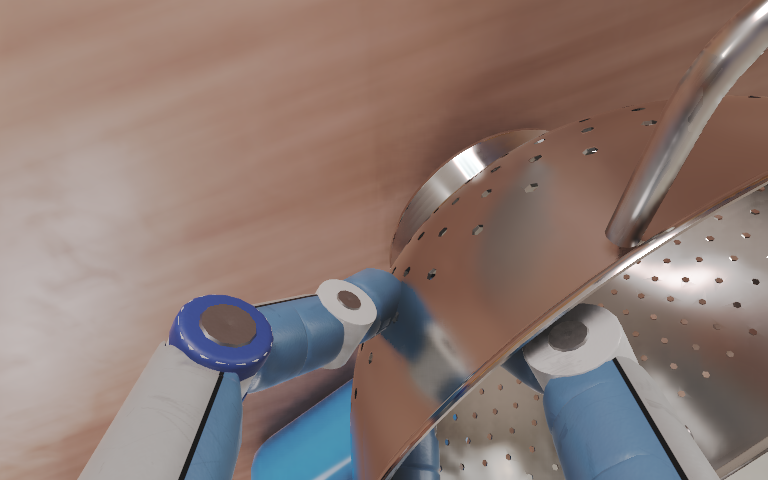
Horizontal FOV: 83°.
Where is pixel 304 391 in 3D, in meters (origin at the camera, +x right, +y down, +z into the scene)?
(-0.060, 0.114, 0.327)

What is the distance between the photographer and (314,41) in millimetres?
191

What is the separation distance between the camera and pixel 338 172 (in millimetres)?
230

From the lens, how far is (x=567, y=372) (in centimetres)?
7.2

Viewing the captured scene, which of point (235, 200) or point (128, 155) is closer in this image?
point (128, 155)

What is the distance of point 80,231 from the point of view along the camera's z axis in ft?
0.703

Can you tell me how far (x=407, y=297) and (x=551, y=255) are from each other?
43 millimetres

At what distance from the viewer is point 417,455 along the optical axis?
113 mm

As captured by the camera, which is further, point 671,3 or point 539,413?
point 539,413

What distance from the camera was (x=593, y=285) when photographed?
0.072 metres

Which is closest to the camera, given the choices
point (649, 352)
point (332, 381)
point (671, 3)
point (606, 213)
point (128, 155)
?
point (606, 213)

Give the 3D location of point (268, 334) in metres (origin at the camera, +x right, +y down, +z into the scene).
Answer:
(-0.022, 0.018, 0.083)

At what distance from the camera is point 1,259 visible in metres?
0.213

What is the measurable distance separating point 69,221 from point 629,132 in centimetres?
23.7

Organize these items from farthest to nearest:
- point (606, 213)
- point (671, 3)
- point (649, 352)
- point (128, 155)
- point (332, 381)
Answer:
point (332, 381) → point (649, 352) → point (671, 3) → point (128, 155) → point (606, 213)

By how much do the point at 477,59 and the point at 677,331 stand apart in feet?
0.612

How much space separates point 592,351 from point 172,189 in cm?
20.3

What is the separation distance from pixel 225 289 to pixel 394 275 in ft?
0.502

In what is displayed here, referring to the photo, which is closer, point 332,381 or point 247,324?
point 247,324

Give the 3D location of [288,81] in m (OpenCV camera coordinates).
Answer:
(-0.044, -0.072, 0.198)

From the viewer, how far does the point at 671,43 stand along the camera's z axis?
0.772 ft

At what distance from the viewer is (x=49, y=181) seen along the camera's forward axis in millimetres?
198

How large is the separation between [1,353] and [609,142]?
12.40 inches
